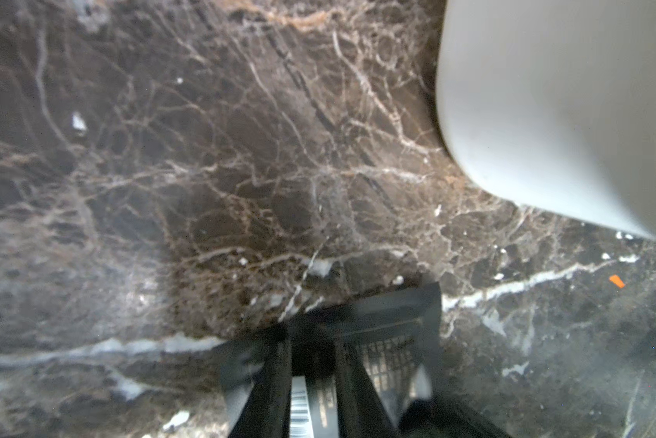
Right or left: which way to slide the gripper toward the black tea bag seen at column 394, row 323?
right
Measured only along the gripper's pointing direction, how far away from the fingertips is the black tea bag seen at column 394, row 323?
0.010 m
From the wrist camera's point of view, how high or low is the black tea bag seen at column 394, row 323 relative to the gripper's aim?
0.003 m up
